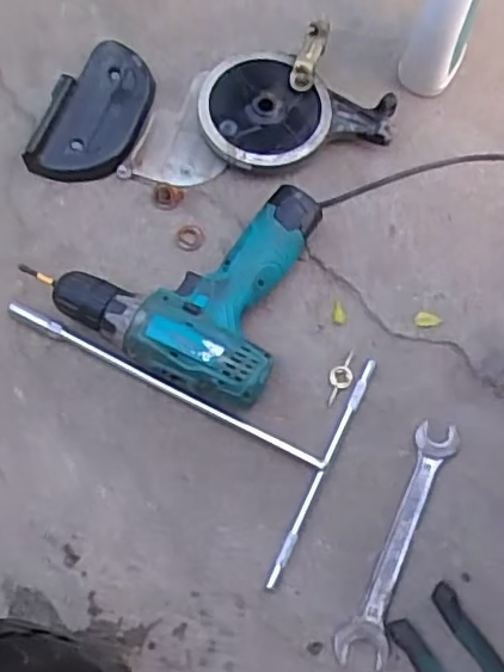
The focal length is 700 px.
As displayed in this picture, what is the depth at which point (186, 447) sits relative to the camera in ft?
1.903

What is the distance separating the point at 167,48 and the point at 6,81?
15.7cm

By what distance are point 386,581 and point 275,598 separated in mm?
85

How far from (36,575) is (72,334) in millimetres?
184

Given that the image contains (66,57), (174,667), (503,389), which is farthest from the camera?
(66,57)

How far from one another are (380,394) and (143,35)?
417mm

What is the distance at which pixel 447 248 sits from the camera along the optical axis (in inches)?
24.74

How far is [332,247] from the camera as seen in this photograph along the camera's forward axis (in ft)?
2.070

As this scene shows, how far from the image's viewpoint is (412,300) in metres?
0.618

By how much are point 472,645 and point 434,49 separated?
501mm

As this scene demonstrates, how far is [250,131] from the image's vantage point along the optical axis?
0.621 metres

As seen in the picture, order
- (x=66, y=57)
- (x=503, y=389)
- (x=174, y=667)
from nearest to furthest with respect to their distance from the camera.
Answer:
1. (x=174, y=667)
2. (x=503, y=389)
3. (x=66, y=57)

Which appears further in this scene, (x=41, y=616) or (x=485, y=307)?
(x=485, y=307)

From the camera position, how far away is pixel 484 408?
1.937 feet

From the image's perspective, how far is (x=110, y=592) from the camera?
549 mm

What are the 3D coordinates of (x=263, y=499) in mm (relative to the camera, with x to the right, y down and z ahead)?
(10, 126, 568)

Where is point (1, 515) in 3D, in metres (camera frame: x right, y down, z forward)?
(-0.189, 0.134, 0.564)

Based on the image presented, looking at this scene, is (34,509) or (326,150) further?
(326,150)

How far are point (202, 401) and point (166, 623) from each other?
0.163 metres

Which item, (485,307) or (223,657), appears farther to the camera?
(485,307)

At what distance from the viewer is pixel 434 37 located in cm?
61.1

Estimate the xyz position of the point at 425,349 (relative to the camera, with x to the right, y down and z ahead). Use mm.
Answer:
(152, 10, 607)

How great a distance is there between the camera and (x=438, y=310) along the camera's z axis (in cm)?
61.5
